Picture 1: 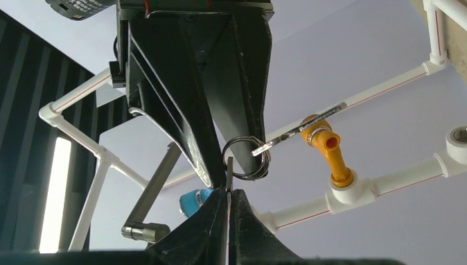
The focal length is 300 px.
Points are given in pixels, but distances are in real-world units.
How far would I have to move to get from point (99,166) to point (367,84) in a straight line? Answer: ~0.73 m.
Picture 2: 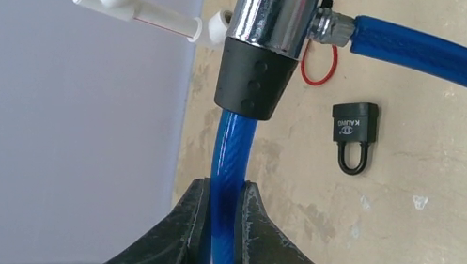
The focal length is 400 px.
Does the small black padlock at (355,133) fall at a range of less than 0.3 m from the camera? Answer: No.
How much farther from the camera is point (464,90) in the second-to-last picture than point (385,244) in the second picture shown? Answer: 0.20 m.
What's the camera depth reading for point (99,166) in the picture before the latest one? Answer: ~0.76 m.
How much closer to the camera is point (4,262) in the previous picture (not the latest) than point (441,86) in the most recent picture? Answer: 0.40 m.
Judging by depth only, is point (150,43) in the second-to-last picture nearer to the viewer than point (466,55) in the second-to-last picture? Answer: Yes.
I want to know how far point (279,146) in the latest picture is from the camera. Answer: ~0.62 m.
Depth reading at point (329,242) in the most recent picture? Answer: ~0.52 m.
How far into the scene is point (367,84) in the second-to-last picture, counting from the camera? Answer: ~0.78 m.
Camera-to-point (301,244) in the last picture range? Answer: ~0.56 m.
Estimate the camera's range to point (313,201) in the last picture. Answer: ~0.55 m.
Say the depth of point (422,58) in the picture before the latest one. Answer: ~0.74 m.
